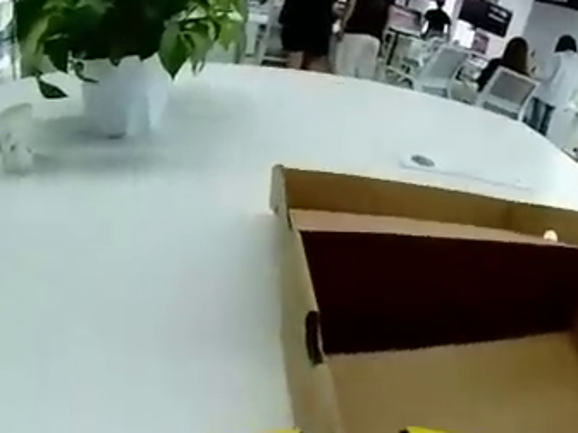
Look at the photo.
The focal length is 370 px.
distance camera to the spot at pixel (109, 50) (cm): 39
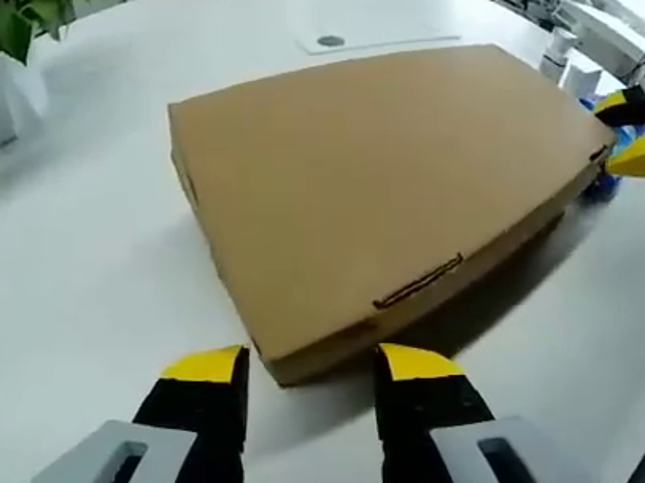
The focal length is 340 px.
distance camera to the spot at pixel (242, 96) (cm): 17
